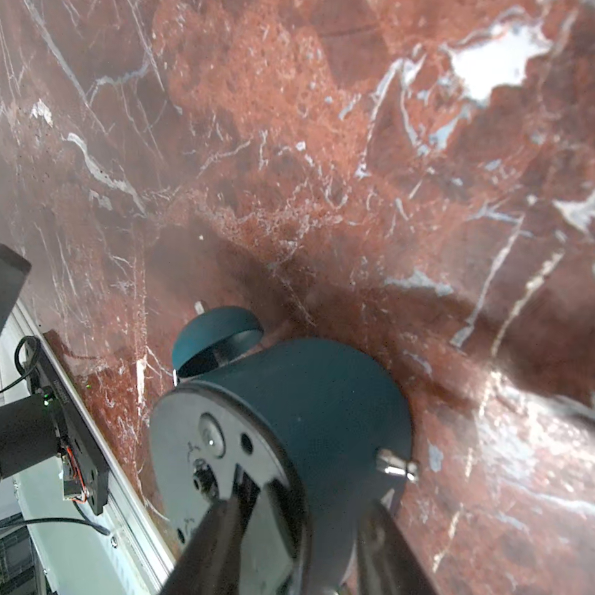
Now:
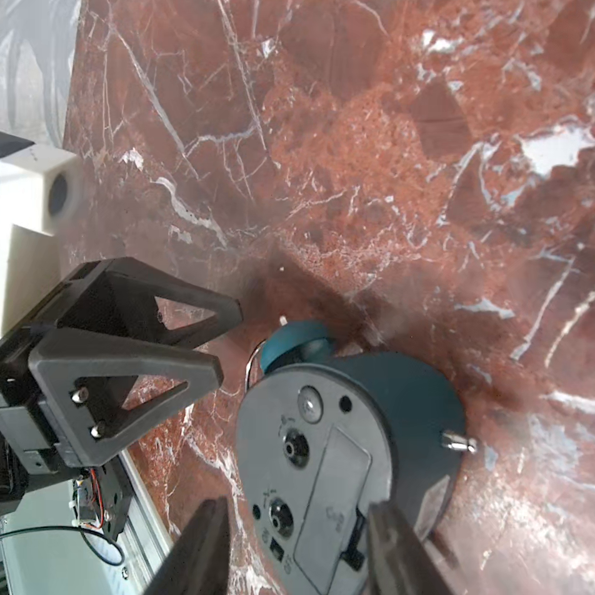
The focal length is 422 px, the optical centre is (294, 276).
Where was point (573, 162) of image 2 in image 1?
[519, 78]
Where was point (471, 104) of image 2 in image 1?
[385, 4]
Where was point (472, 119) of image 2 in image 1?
[388, 26]
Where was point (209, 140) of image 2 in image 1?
[107, 83]
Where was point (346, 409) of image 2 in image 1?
[247, 449]
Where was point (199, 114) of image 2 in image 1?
[92, 51]
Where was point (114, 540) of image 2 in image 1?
[100, 512]
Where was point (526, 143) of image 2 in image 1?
[457, 55]
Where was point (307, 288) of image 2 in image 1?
[228, 260]
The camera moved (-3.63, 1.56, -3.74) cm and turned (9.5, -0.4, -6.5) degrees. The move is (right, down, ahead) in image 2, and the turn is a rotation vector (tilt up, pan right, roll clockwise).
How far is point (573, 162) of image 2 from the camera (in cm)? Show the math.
Same point in image 1: (519, 78)
Lens distortion: small, but non-square pixels can throw off triangulation
Depth ≈ 14.0 cm
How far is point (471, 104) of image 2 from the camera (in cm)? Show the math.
Same point in image 1: (385, 4)
Lens distortion: small, but non-square pixels can throw off triangulation
Depth ≈ 16.5 cm
